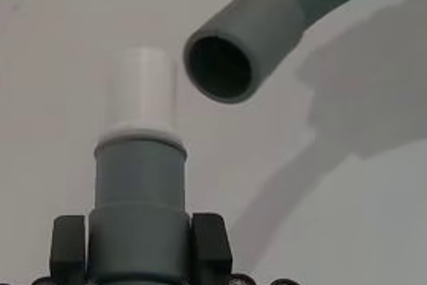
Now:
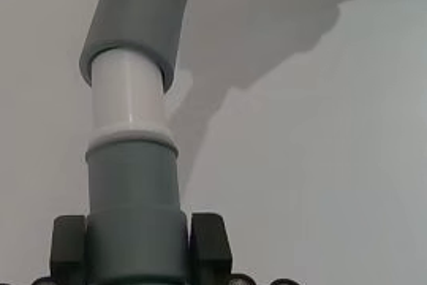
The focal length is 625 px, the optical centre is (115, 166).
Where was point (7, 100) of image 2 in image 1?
hidden
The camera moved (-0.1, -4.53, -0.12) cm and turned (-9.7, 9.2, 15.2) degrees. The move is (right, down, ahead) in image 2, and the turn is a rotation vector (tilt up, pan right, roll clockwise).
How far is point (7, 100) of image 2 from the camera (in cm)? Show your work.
Match in image 1: hidden, so can't triangulate
Depth ≈ 39.4 cm
